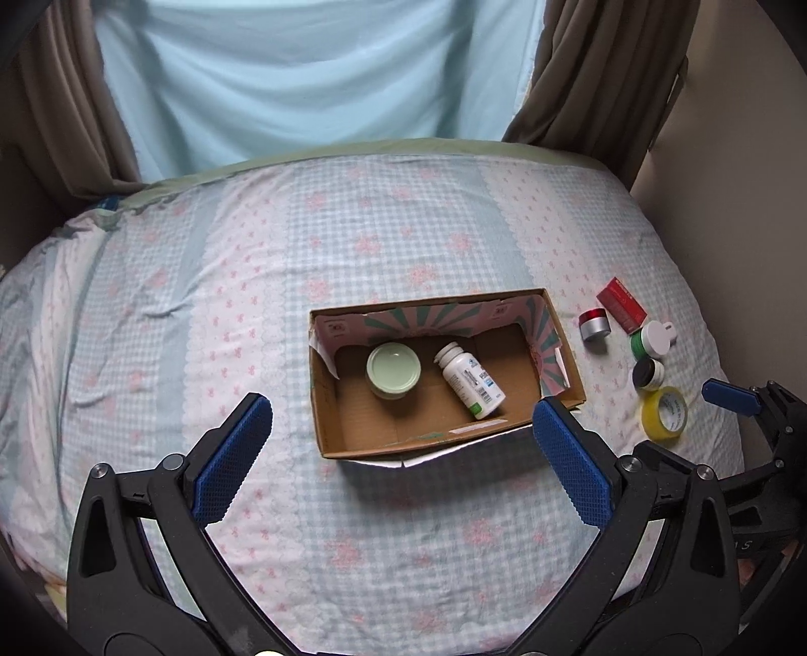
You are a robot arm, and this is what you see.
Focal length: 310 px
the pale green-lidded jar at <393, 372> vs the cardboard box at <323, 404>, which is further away The pale green-lidded jar.
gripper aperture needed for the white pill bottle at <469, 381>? ~0.049 metres.
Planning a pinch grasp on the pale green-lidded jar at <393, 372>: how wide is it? ~0.070 metres.
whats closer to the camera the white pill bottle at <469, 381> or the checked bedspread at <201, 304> The white pill bottle.
